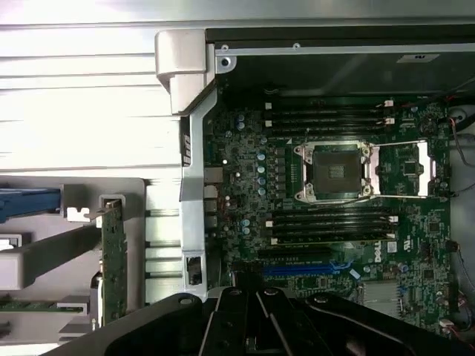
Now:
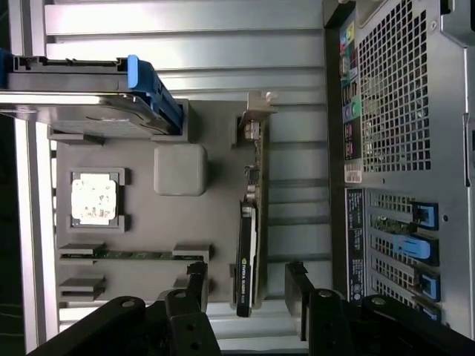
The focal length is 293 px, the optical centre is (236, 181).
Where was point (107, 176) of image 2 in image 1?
[7, 241]
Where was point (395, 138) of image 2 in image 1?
hidden
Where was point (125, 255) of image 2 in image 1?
[22, 306]
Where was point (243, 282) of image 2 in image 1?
hidden
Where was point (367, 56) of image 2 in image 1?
hidden
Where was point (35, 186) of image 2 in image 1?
out of view
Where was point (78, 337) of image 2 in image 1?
on the gripper
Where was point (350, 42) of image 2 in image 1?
hidden
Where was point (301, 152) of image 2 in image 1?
[172, 218]
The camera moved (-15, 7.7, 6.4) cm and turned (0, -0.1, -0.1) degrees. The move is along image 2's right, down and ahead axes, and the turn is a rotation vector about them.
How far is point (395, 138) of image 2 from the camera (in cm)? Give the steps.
Same point in image 1: hidden, so can't triangulate
Depth by eye ≈ 20.2 cm
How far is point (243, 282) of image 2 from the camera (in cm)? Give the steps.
Same point in image 1: hidden, so can't triangulate
Depth by eye ≈ 23.1 cm
